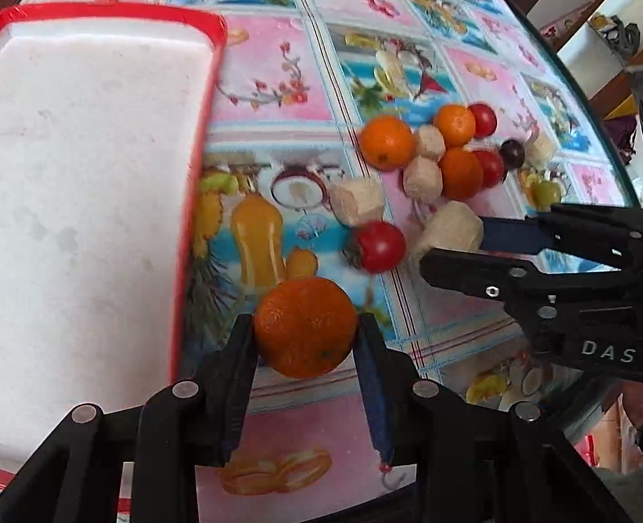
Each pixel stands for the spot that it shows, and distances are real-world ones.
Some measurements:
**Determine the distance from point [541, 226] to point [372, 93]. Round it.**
7in

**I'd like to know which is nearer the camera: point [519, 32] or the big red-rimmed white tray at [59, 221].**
the big red-rimmed white tray at [59, 221]

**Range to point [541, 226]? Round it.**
6in

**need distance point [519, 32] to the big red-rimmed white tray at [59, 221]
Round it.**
28in

